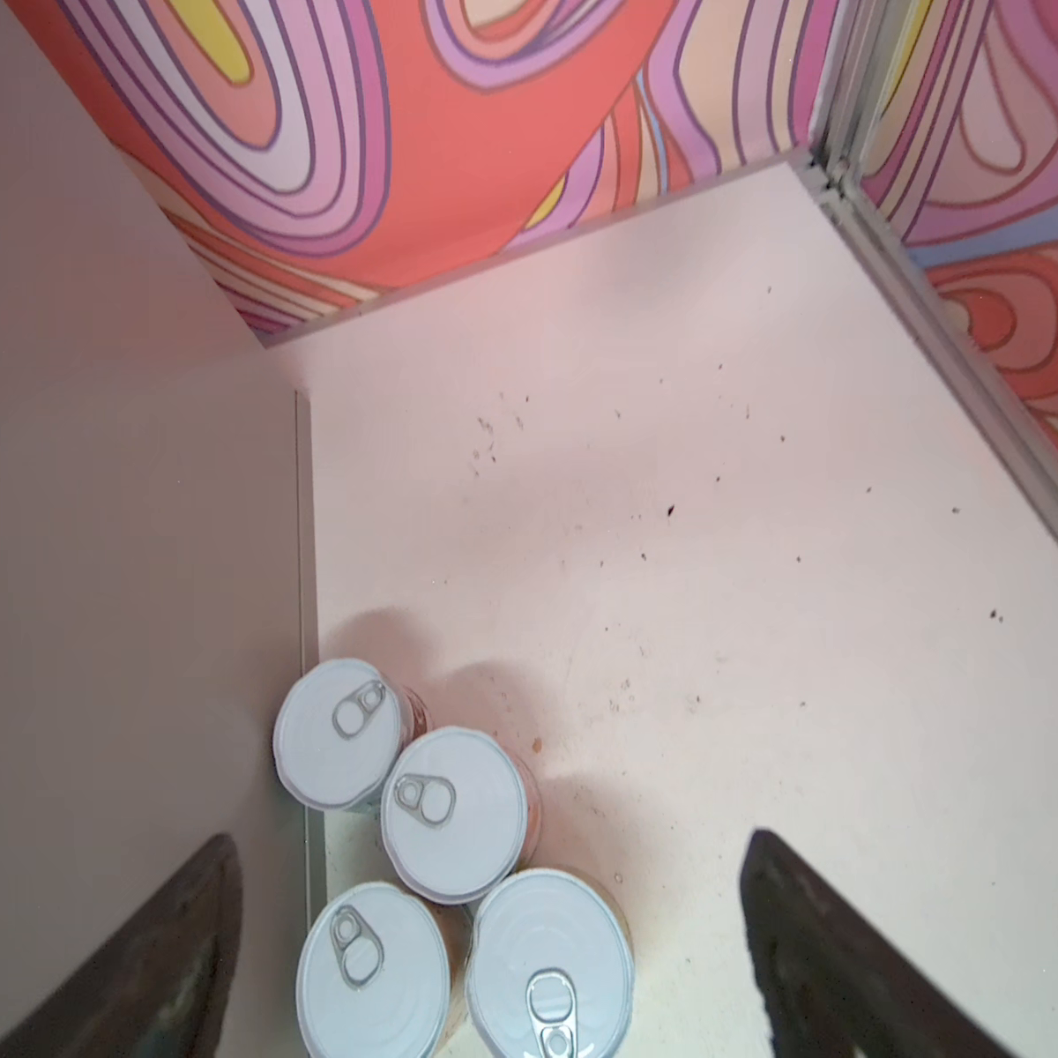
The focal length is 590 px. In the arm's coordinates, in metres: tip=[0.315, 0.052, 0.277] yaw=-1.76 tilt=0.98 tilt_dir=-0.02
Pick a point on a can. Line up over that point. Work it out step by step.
Can: pixel (459, 802)
Going straight down, the gripper lands at: (592, 862)
Gap right in the image ~ -0.060 m
Gap up in the image ~ 0.026 m
Image right, in the arm's axes = (cos(yaw), sin(yaw)) = (cos(-1.76), sin(-1.76)) = (-0.188, -0.982)
Image up, in the arm's axes = (-sin(yaw), cos(yaw)) = (0.982, -0.188)
Move = gap right * image right + gap up * image up = -0.060 * (-0.188, -0.982) + 0.026 * (0.982, -0.188) = (0.037, 0.054) m
New position = tip + move = (0.315, 0.052) + (0.037, 0.054) = (0.352, 0.106) m
Length of the move = sqrt(0.037**2 + 0.054**2) = 0.065 m
Lined up to begin with (within 0.02 m)? 0.065 >= 0.02, so no
